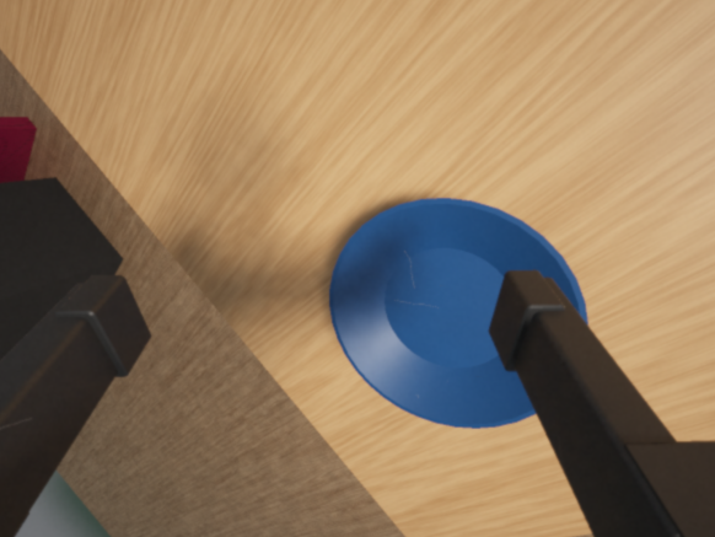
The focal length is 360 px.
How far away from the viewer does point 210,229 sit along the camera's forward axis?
282mm

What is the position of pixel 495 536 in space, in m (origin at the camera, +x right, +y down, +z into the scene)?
(0.101, 0.197, 0.268)

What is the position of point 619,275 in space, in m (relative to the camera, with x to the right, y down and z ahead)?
(0.129, 0.003, 0.181)

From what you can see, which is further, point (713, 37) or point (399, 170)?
point (399, 170)

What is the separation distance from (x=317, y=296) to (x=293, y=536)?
7.797 ft

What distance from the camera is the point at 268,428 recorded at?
1.827m

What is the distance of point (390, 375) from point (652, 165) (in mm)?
177

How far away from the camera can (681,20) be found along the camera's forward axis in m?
0.144

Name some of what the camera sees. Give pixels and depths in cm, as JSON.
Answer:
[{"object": "plate", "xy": [439, 307], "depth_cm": 22.1}]

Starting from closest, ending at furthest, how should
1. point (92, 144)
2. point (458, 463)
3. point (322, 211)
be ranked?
point (322, 211) < point (458, 463) < point (92, 144)

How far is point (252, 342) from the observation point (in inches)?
12.04

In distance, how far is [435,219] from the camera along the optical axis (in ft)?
0.632

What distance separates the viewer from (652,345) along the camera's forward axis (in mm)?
185

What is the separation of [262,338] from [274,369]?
29 millimetres

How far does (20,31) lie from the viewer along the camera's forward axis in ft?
0.967

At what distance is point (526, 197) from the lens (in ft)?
0.610

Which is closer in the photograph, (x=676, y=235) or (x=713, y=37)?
(x=713, y=37)

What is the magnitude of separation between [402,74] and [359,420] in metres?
0.241
